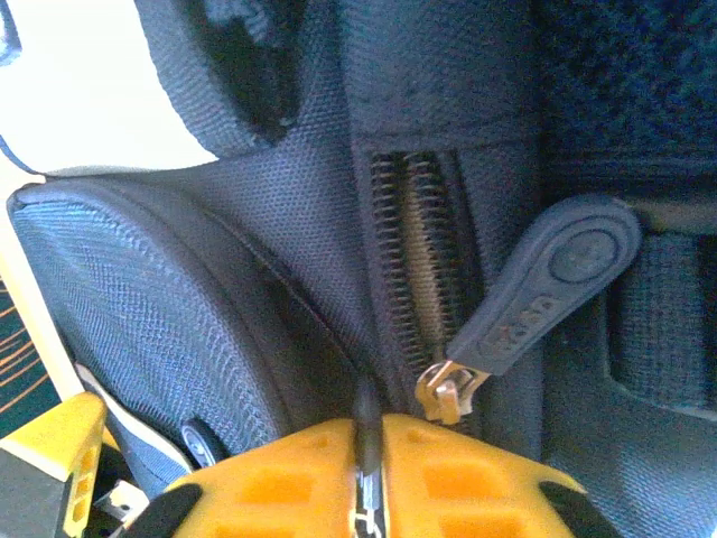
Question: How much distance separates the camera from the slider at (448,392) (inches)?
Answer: about 3.1 in

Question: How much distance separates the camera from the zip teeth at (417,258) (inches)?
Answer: about 2.9 in

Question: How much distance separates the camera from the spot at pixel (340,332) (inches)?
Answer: about 3.6 in

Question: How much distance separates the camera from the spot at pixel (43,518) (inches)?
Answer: about 7.5 in

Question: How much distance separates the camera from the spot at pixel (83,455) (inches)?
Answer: about 8.1 in

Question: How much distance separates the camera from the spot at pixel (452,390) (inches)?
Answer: about 3.1 in

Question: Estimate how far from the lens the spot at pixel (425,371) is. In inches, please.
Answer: about 3.2 in

